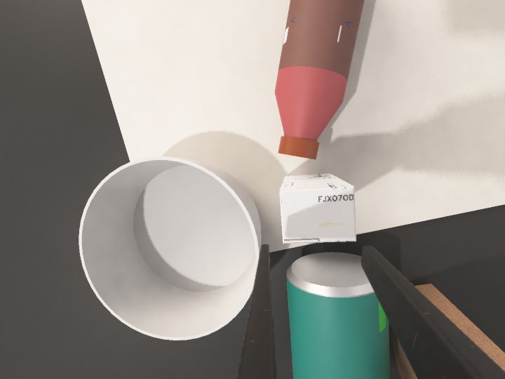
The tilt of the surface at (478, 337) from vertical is 0 degrees.
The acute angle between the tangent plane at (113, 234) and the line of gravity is 6 degrees.
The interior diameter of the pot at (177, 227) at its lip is 13.4 centimetres.
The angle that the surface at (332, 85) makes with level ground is 33 degrees.
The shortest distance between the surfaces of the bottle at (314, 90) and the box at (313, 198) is 1.3 centimetres.
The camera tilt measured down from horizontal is 79 degrees.
